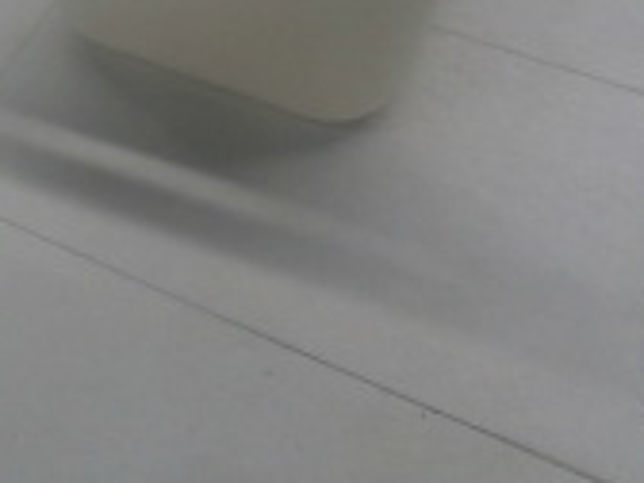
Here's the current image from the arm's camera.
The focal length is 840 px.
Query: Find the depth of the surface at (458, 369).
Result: 0.177 m
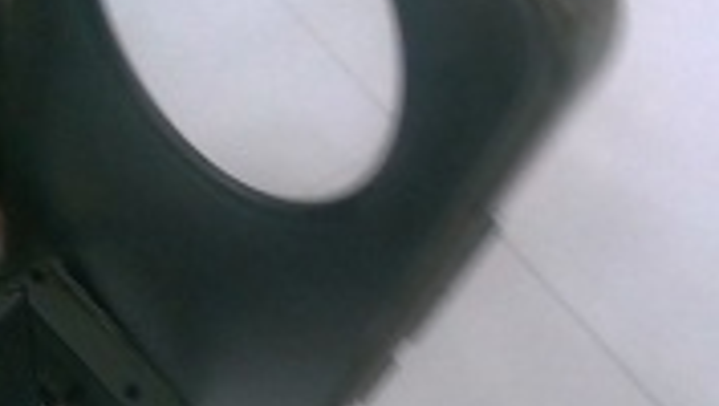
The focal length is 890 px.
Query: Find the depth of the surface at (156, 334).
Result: 0.159 m
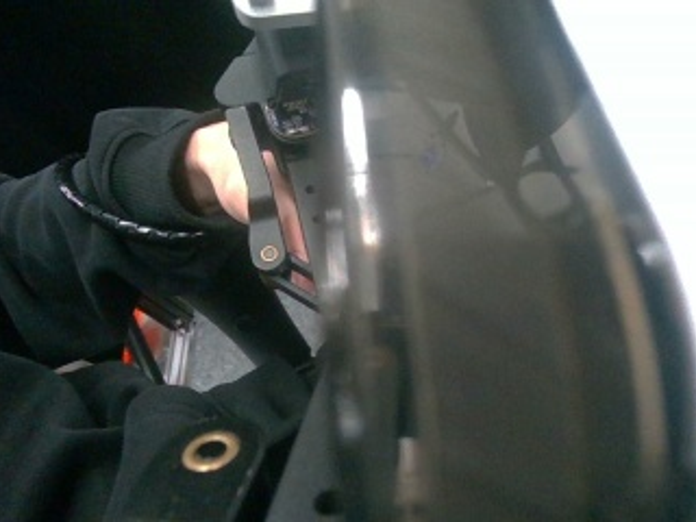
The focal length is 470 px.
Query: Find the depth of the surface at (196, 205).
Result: 0.267 m
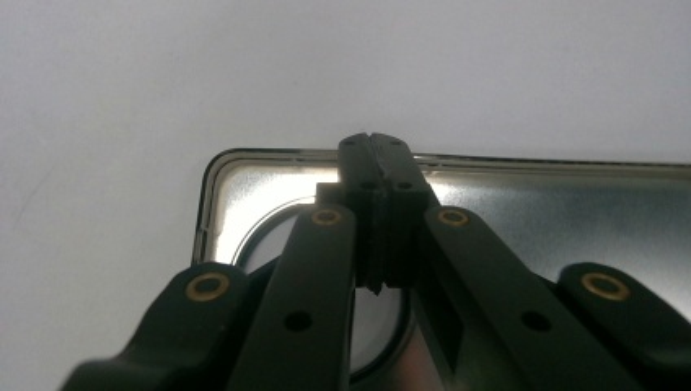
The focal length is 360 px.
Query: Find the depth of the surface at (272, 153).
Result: 0.114 m
